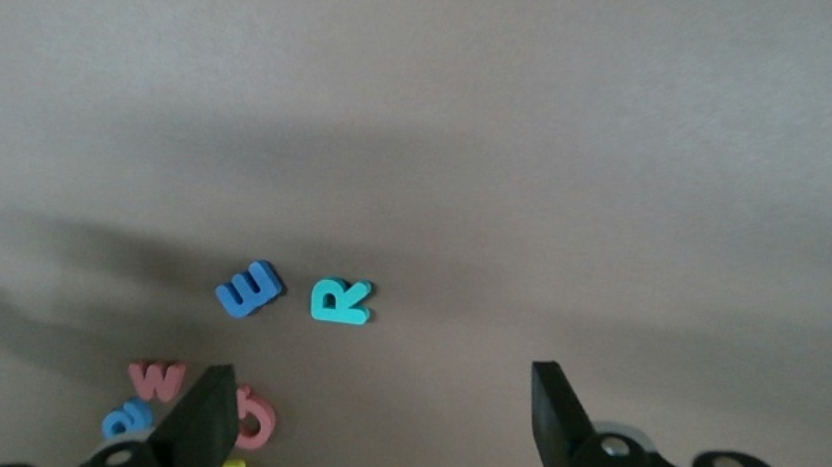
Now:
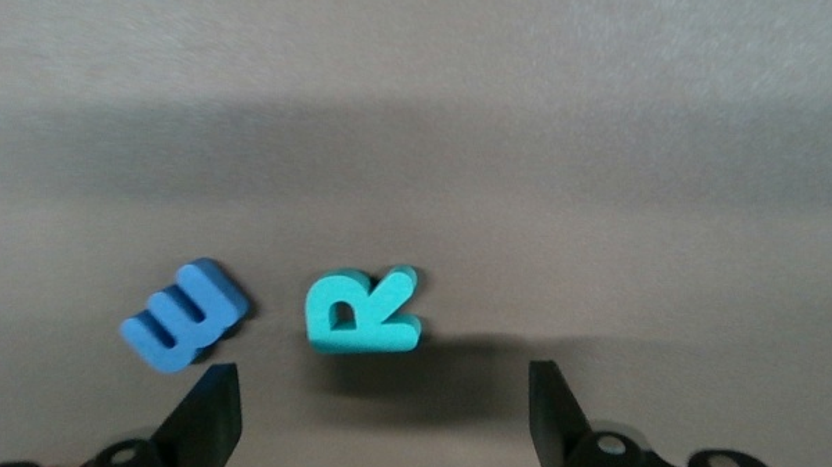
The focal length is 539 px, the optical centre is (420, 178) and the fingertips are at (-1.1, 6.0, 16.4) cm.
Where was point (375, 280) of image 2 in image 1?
[349, 284]
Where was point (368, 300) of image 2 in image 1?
[343, 295]
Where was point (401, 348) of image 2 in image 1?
[356, 323]
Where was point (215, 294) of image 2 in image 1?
[266, 278]
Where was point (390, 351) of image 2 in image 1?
[351, 323]
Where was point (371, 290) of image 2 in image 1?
[346, 290]
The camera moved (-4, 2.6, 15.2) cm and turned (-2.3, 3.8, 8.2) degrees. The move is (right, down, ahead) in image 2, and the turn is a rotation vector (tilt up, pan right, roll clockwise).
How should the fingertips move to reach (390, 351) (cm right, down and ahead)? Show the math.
Same point in image 1: (351, 323)
Lens distortion: small
Corrected for the turn = (351, 323) rotated by (2.3, -3.8, -8.2) degrees = (335, 312)
Disparity in x = 335 - 390 = -55 px
Pixels from centre = 335 - 420 = -85 px
Depth = (focal length * move right - pixels from centre * move ahead) / disparity = (539 * (-4) - (-85) * 15.2) / (-55) = (-2156 - (-1292)) / (-55) = -864 / (-55) = 15.7 cm
Right of the camera = (x - centre x) * depth / focal length = (390 - 420) * 15.7 / 539 = -0.9 cm
Down from the camera = (y - centre y) * depth / focal length = (351 - 178) * 15.7 / 539 = 5.0 cm
Offset = (right, down, depth) - fingertips = (-0.9, 5.0, 15.7) - (-1.1, 6.0, 16.4) = (0.2, -1.0, -0.7) cm
Would the fingertips close on that exact spot? yes
